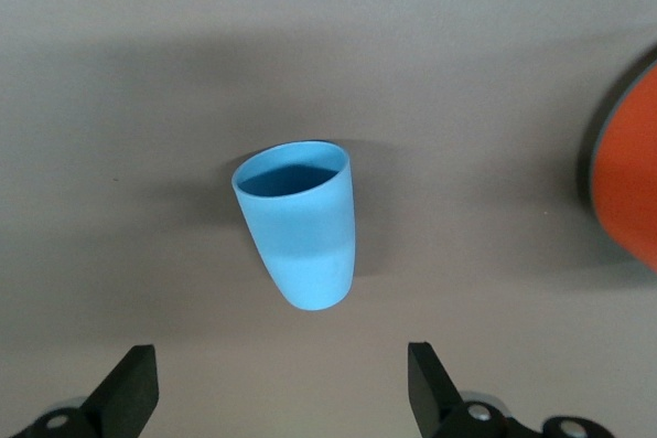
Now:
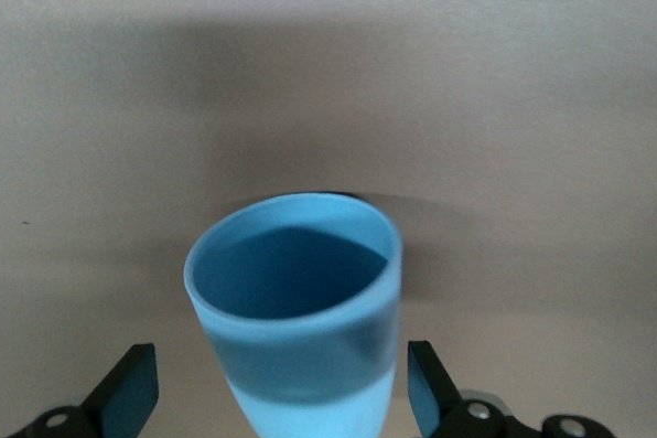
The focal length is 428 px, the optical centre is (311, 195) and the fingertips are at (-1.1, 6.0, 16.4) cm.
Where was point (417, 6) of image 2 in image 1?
[345, 25]
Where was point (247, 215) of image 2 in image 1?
[261, 157]
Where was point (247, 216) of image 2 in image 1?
[261, 158]
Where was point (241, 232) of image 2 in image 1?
[259, 169]
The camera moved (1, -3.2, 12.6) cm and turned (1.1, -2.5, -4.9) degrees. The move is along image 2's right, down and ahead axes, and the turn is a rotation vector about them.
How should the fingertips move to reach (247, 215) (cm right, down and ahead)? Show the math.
In image 1: (261, 157)
Lens distortion: small
Corrected for the turn = (261, 157) rotated by (-1.1, 2.5, 4.9) degrees = (283, 162)
Parallax in y = 162 - 215 = -53 px
Pixels from centre = 162 - 195 = -33 px
Depth = (focal length * move down - pixels from centre * move ahead) / parallax = (428 * (-3.2) - (-33) * 12.6) / (-53) = (-1369.6 - (-415.8)) / (-53) = -953.8 / (-53) = 18.0 cm
Right of the camera = (x - centre x) * depth / focal length = (247 - 311) * 18.0 / 428 = -2.7 cm
Down from the camera = (y - centre y) * depth / focal length = (215 - 195) * 18.0 / 428 = 0.8 cm
From the fingertips = (right, down, depth) - fingertips = (-2.7, 0.8, 18.0) - (-1.1, 6.0, 16.4) = (-1.6, -5.2, 1.6) cm
Between the fingers? no
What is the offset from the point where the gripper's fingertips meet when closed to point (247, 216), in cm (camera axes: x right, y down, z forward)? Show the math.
In image 1: (261, 158)
Lens distortion: small
Corrected for the turn = (261, 158) rotated by (-1.1, 2.5, 4.9) degrees = (283, 163)
Parallax in y = 163 - 216 = -53 px
Pixels from centre = 163 - 195 = -32 px
Depth = (focal length * move down - pixels from centre * move ahead) / parallax = (428 * (-3.2) - (-32) * 12.6) / (-53) = (-1369.6 - (-403.2)) / (-53) = -966.4 / (-53) = 18.2 cm
Right of the camera = (x - centre x) * depth / focal length = (247 - 311) * 18.2 / 428 = -2.7 cm
Down from the camera = (y - centre y) * depth / focal length = (216 - 195) * 18.2 / 428 = 0.9 cm
From the fingertips = (right, down, depth) - fingertips = (-2.7, 0.9, 18.2) - (-1.1, 6.0, 16.4) = (-1.6, -5.1, 1.8) cm
Between the fingers? no
